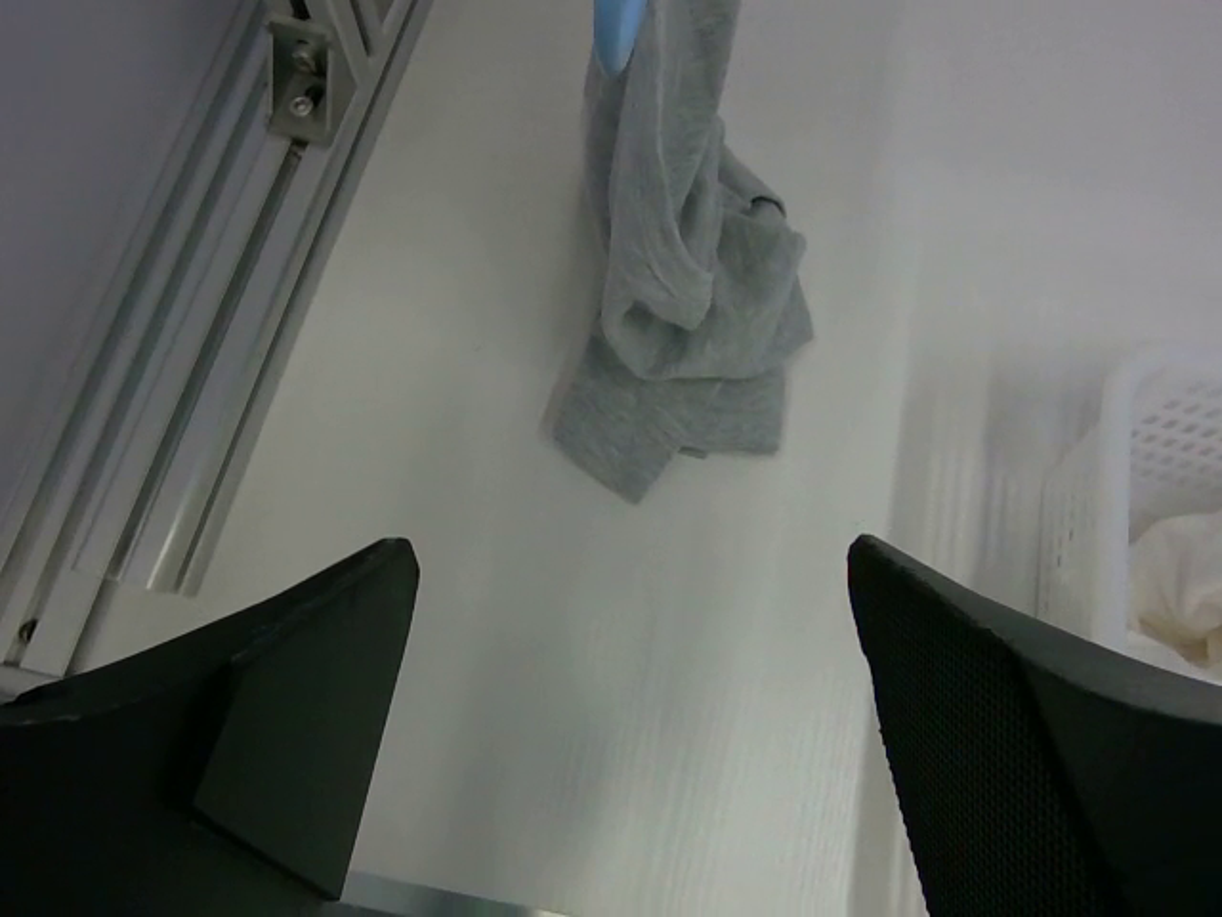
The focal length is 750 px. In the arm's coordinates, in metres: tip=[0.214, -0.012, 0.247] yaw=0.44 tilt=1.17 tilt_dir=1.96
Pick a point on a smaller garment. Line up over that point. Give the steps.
Smaller garment: at (1177, 554)
Going straight down, the gripper lands at: (577, 637)
Gap right in the image ≈ 0.306 m
Gap up in the image ≈ 0.040 m
Image right, in the arm's axes = (cos(yaw), sin(yaw)) = (cos(0.44), sin(0.44)) = (0.905, 0.426)
Image up, in the arm's axes = (-sin(yaw), cos(yaw)) = (-0.426, 0.905)
Move = gap right * image right + gap up * image up = 0.306 * (0.905, 0.426) + 0.040 * (-0.426, 0.905) = (0.260, 0.167) m
New position = tip + move = (0.214, -0.012) + (0.260, 0.167) = (0.474, 0.155) m
Distance to move = sqrt(0.260^2 + 0.167^2) = 0.309 m
Lined up before the move (within 0.02 m)? 0.309 >= 0.02, so no
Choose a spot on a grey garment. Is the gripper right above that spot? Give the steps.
Grey garment: at (701, 316)
Going straight down, the gripper lands at: (577, 637)
Gap right in the image ≈ 0.048 m
Gap up in the image ≈ 0.131 m
Image right, in the arm's axes = (cos(yaw), sin(yaw)) = (cos(0.44), sin(0.44)) = (0.905, 0.426)
Image up, in the arm's axes = (-sin(yaw), cos(yaw)) = (-0.426, 0.905)
Move = gap right * image right + gap up * image up = 0.048 * (0.905, 0.426) + 0.131 * (-0.426, 0.905) = (-0.012, 0.139) m
New position = tip + move = (0.214, -0.012) + (-0.012, 0.139) = (0.202, 0.127) m
Distance to move = sqrt((-0.012)^2 + 0.139^2) = 0.140 m
Lined up (within 0.02 m)? 0.140 >= 0.02, so no
